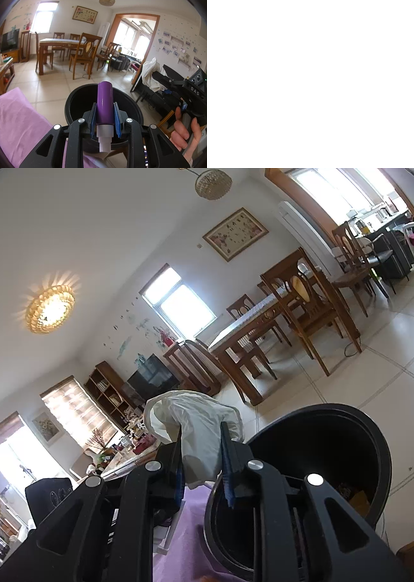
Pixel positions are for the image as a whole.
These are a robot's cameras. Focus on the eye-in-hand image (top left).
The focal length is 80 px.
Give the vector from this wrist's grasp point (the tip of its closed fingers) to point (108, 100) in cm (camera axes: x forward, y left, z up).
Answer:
(-1.3, -0.8, 1.5)

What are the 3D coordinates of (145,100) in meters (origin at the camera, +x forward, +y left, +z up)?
(1.824, -1.084, -0.351)

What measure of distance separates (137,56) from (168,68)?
306.3 cm

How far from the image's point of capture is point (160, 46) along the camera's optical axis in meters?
1.394

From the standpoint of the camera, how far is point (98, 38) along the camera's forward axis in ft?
4.271

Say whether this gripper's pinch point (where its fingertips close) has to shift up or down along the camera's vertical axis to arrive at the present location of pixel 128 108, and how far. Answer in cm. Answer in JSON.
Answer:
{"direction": "down", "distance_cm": 5.7}

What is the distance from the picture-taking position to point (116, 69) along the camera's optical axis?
3.004 m

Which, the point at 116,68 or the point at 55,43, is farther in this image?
the point at 116,68

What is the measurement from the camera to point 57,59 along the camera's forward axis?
2.371m

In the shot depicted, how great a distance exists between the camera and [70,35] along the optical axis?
7.938 feet

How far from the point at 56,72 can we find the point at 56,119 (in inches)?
49.96

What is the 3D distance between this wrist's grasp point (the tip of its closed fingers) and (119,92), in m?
0.214

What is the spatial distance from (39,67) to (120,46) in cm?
275.1

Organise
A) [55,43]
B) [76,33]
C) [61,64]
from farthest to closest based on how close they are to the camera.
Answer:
[76,33] → [61,64] → [55,43]

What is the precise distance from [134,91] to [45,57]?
269.3 cm

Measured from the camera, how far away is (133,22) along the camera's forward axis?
8.193ft

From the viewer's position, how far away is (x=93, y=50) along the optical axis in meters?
1.561

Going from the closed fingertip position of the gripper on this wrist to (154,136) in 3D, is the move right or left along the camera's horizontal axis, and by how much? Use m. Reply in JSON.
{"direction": "right", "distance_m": 0.046}

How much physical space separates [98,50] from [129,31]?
2222 mm

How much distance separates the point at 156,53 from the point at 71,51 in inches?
107.69

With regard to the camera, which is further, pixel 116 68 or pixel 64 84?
pixel 116 68

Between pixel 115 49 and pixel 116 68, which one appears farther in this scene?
pixel 116 68

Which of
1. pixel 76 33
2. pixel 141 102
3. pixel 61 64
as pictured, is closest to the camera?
pixel 141 102

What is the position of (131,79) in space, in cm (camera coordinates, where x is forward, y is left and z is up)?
(263.4, -94.6, 24.4)

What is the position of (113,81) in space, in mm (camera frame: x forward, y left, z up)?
(2140, -267, 153)

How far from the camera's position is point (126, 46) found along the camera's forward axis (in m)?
3.824

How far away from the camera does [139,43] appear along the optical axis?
3.894 m
